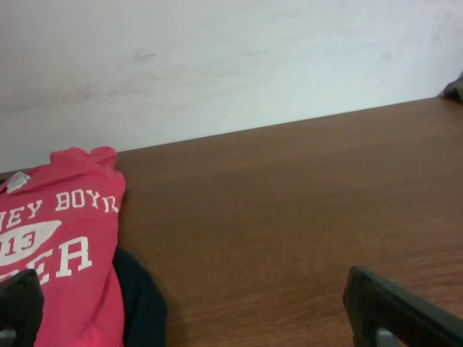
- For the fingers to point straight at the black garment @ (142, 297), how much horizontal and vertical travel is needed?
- Left 2.0 inches, down 6.3 inches
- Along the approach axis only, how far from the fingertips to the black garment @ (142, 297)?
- 5.6 inches
